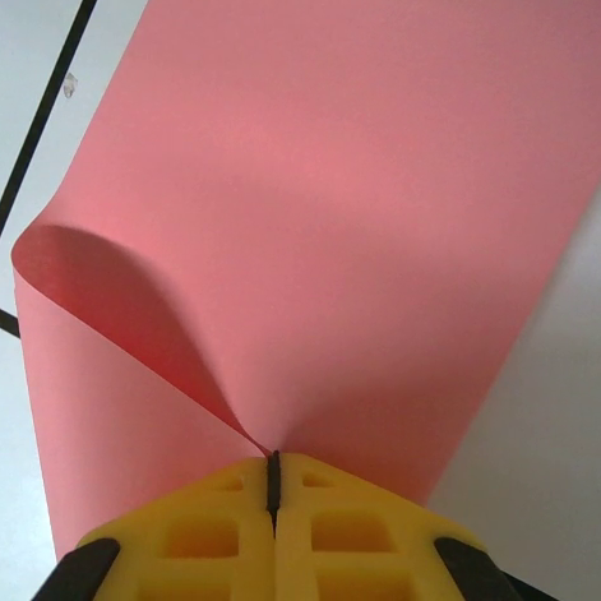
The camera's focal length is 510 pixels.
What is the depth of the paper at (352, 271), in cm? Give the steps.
Real span ≈ 10.7 cm
Edge pixels: (17, 271), (550, 271)
Apparent span = 550 - 17 = 533 px
Distance = focal length * real span / apparent span = 510 * 10.7 / 533 = 10.2 cm
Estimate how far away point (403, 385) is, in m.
0.092
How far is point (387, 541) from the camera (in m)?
0.067
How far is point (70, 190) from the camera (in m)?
0.113
